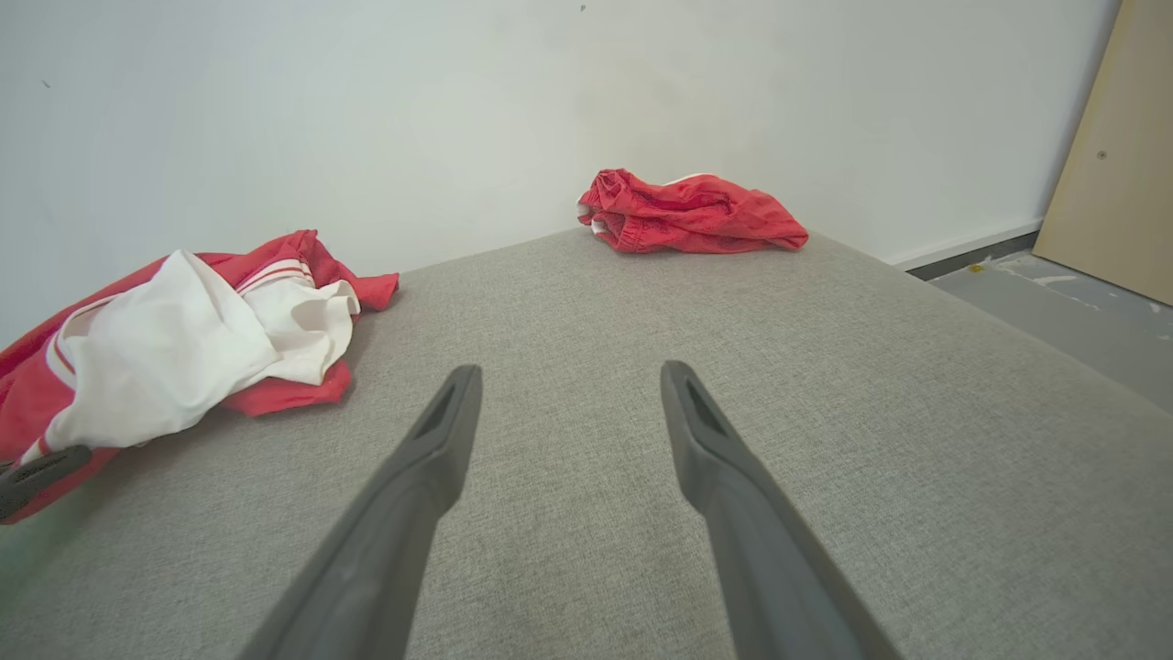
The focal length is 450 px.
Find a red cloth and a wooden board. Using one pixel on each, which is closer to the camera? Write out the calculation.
Red cloth: pixel (698, 214), depth ≈ 35.0 cm
Wooden board: pixel (1081, 239), depth ≈ 79.7 cm
Depths: 35.0 < 79.7
Answer: red cloth
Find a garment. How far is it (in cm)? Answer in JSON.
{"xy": [217, 328], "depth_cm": 27.1}
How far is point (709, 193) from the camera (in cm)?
35.4
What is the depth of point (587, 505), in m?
0.19
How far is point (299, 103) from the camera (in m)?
0.49
